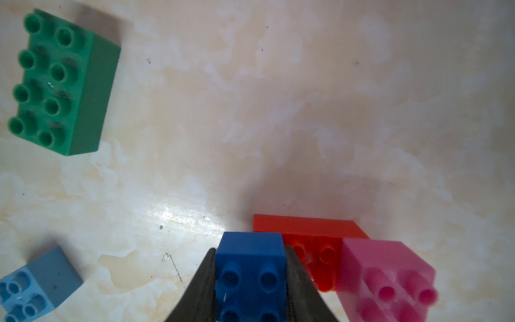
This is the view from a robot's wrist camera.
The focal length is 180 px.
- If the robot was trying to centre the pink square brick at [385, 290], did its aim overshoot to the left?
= yes
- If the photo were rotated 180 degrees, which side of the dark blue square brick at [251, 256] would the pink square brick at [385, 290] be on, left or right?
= left
